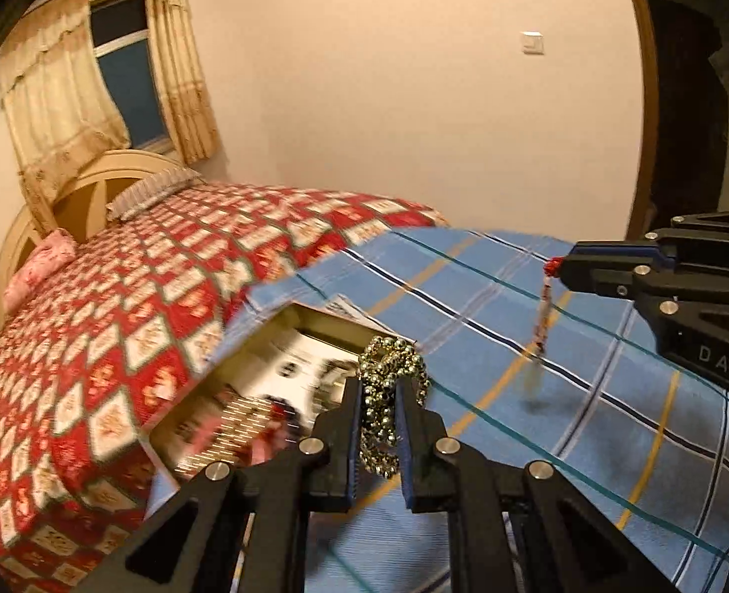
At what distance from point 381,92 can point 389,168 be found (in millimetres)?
422

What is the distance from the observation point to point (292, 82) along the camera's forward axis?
5.275ft

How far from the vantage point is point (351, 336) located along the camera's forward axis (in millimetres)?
281

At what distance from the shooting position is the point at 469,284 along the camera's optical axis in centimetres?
34.0

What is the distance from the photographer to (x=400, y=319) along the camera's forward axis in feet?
1.046

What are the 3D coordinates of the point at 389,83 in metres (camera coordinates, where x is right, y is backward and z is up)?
(0.111, -1.229, 1.034)

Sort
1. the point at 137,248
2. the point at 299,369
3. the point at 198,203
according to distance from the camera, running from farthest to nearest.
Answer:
1. the point at 198,203
2. the point at 137,248
3. the point at 299,369

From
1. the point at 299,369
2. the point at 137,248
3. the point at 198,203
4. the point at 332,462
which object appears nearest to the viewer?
the point at 332,462

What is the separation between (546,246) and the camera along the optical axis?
0.370 metres

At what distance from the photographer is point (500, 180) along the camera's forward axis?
1.171 meters

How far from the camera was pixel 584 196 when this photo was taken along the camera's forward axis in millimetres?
935

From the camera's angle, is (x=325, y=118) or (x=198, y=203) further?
(x=325, y=118)

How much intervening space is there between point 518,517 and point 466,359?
21.5 cm

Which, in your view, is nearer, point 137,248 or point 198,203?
point 137,248

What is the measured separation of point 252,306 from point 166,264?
0.422m

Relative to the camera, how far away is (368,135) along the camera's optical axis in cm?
150.3

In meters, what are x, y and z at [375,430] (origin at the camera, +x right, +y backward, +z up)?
(0.005, -0.120, -0.056)

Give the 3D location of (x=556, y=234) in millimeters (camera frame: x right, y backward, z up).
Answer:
(819, -1117, 276)

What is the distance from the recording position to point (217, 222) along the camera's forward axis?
2.503 feet

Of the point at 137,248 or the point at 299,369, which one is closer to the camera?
the point at 299,369

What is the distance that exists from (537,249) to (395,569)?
15.48 inches

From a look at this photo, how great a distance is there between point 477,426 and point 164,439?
0.259m

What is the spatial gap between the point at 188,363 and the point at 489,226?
4.455 feet
